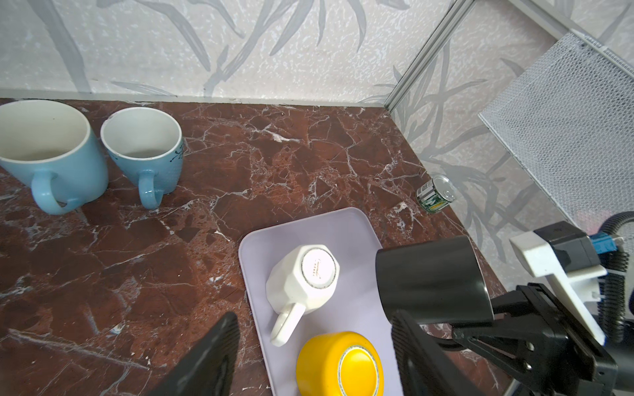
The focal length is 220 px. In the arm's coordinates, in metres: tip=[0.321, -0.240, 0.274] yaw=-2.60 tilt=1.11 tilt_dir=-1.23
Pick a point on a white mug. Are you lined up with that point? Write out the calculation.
White mug: pixel (302, 278)
Where the gripper would land if lowered vertically: (238, 351)
Offset right in the picture: about 0.047 m
Offset up in the picture: about 0.064 m
Picture right, in the arm's axes = (cos(yaw), sin(yaw)) = (cos(-2.60), sin(-2.60)) = (-0.857, -0.516)
Picture up, in the arm's axes = (-sin(yaw), cos(yaw)) = (0.516, -0.857)
Move = offset right * picture right + offset up * picture up = 0.047 * (-0.857, -0.516) + 0.064 * (0.516, -0.857) = (-0.007, -0.079) m
New position = tip + move = (0.321, -0.240) + (-0.007, -0.079) = (0.314, -0.319) m
Length of the move = sqrt((-0.007)^2 + (-0.079)^2) = 0.079 m
Lined up (within 0.02 m)? 0.079 >= 0.02, so no
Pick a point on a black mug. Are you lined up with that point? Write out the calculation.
Black mug: pixel (430, 281)
Where the gripper would land if lowered vertically: (238, 351)
Offset right in the picture: about 0.158 m
Offset up in the picture: about 0.051 m
Picture right, in the arm's axes = (cos(yaw), sin(yaw)) = (cos(-2.60), sin(-2.60)) = (-0.857, -0.516)
Picture up, in the arm's axes = (-sin(yaw), cos(yaw)) = (0.516, -0.857)
Move = offset right * picture right + offset up * picture up = 0.158 * (-0.857, -0.516) + 0.051 * (0.516, -0.857) = (-0.109, -0.125) m
New position = tip + move = (0.321, -0.240) + (-0.109, -0.125) = (0.212, -0.365) m
Length of the move = sqrt((-0.109)^2 + (-0.125)^2) = 0.166 m
Lined up (within 0.02 m)? 0.166 >= 0.02, so no
